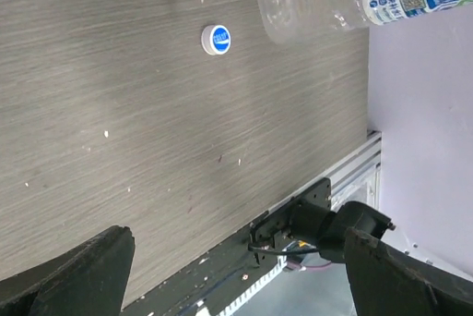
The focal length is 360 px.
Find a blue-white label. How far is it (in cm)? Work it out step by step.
Location: (221, 39)
Opposite edges: (221, 27), (221, 52)
Span in pixels = 52 - 27 = 25 px
Real span ~ 2.6 cm
Depth = focal length * real span / span in pixels = 360 * 2.6 / 25 = 37.4 cm
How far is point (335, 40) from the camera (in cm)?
56.9
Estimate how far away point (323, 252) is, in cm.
51.7
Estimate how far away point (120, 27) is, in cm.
32.4
